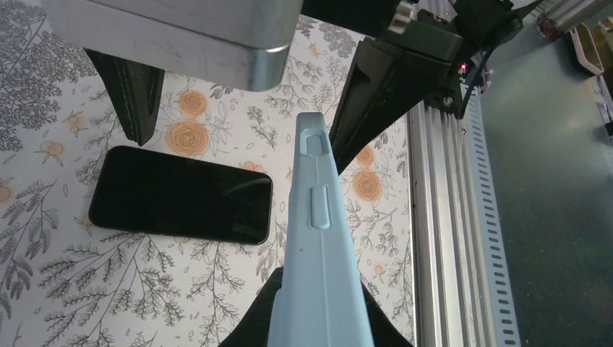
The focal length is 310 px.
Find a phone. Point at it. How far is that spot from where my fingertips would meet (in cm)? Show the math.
Where the fingertips would meet: pixel (313, 285), depth ~ 9.5 cm
Phone: pixel (181, 195), depth ~ 27.5 cm
Ahead = object depth - fingertip depth = 27.5 - 9.5 = 18.0 cm
Right of the fingertips ~ -11.3 cm
Down from the fingertips ~ -1.4 cm
Total distance = sqrt(ahead**2 + right**2 + down**2) = sqrt(18.0**2 + (-11.3)**2 + (-1.4)**2) = 21.3 cm
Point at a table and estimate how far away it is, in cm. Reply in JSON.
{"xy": [108, 304], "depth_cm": 23.3}
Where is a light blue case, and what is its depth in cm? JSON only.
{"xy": [322, 231], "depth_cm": 6.8}
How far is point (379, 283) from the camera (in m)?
0.33
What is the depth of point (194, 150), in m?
0.30
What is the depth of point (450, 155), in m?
0.44
